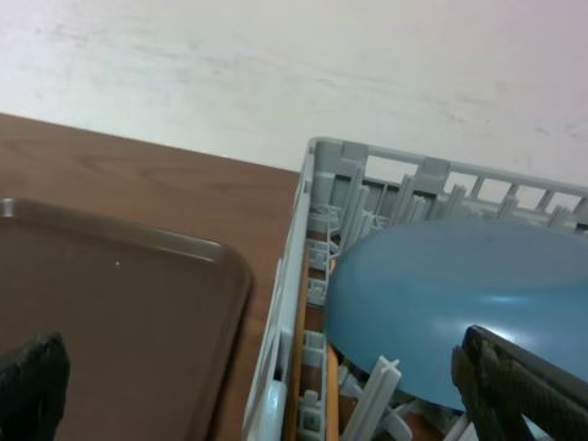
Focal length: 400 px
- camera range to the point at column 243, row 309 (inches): 13
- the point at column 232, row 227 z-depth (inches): 18
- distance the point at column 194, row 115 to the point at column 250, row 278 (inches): 13
